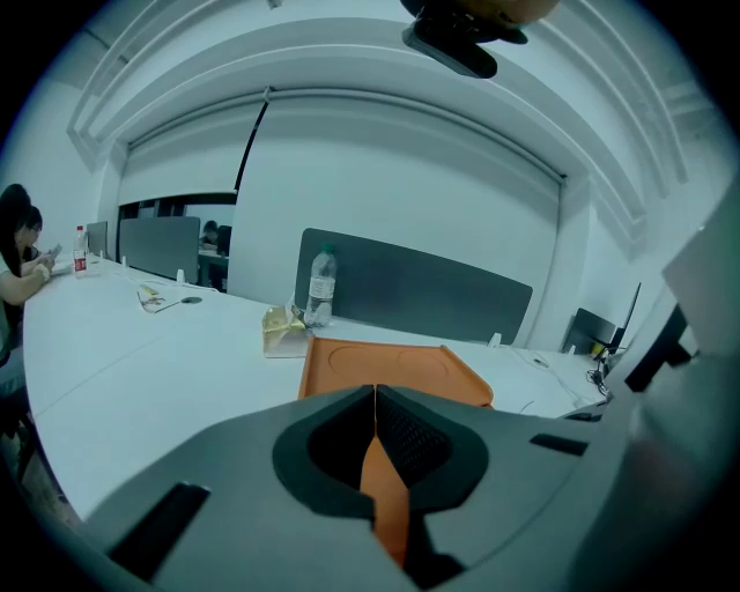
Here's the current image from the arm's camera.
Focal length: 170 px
Which is the closer of the two, point (377, 380) or point (261, 345)?
Answer:
point (377, 380)
How far off is point (259, 355) from whoever took this picture? In cm, please. Digits only.
Answer:
29.9
How far do you reckon point (278, 363) is from point (380, 185)? In cm, please. Digits only.
Answer:
75.8
Is the distance from the camera to point (380, 185) greater than the distance to point (300, 265)? Yes or no?
Answer:
yes
How far off is point (278, 363) from whoever took this picture? In cm, please. Digits only.
Answer:
29.3
